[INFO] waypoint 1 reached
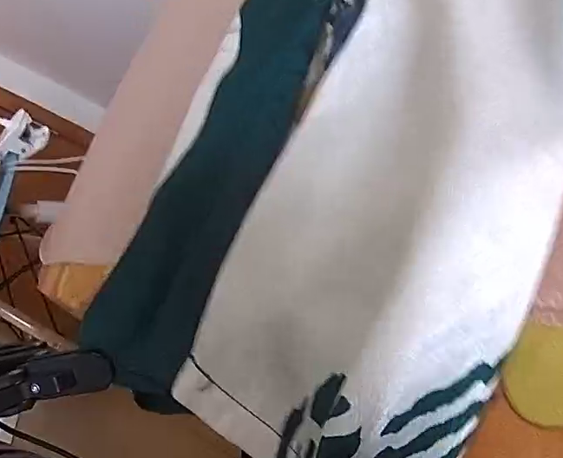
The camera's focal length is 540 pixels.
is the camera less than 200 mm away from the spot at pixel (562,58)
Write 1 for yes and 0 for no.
1
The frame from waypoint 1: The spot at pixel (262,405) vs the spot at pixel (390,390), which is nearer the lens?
the spot at pixel (390,390)
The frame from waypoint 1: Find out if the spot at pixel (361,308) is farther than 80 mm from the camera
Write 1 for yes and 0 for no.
1
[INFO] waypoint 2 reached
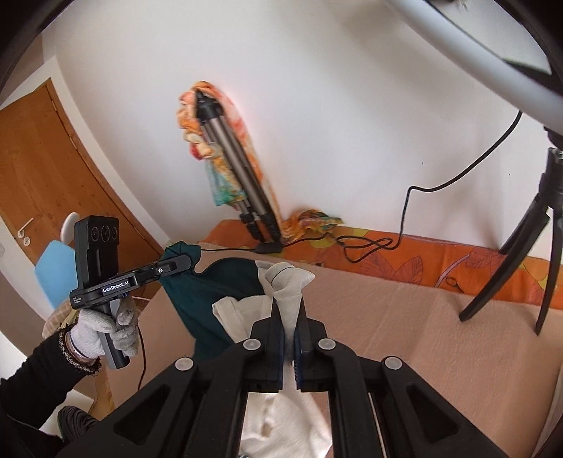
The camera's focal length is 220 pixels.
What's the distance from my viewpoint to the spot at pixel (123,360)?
approx. 214 mm
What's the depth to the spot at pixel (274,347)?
approx. 79 mm
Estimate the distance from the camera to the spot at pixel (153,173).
approx. 763 mm
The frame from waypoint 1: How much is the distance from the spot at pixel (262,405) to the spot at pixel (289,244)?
approx. 53 mm
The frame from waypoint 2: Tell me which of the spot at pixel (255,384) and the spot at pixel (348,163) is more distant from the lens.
the spot at pixel (348,163)
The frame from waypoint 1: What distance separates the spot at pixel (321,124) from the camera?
approx. 190 mm
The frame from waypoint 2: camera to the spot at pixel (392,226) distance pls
approx. 289 mm
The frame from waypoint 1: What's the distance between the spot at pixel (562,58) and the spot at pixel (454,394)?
approx. 103 mm
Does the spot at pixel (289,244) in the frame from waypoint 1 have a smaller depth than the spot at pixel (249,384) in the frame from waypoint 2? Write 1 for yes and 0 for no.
0
